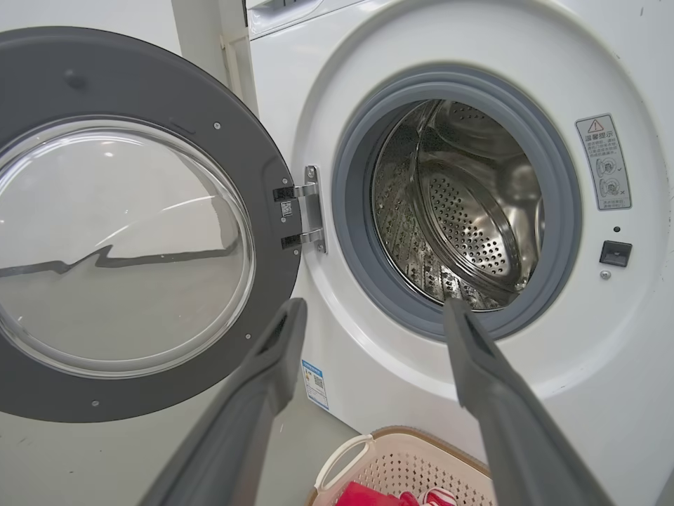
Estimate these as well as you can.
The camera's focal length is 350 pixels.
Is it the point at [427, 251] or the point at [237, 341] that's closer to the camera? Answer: the point at [237, 341]
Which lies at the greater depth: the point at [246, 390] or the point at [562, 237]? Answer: the point at [562, 237]
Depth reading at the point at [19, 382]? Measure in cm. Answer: around 39.7 centimetres
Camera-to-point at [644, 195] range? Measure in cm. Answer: around 27.2 centimetres
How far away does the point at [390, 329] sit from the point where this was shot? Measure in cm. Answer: around 54.2 centimetres
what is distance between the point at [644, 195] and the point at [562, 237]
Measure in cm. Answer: around 7.5 centimetres
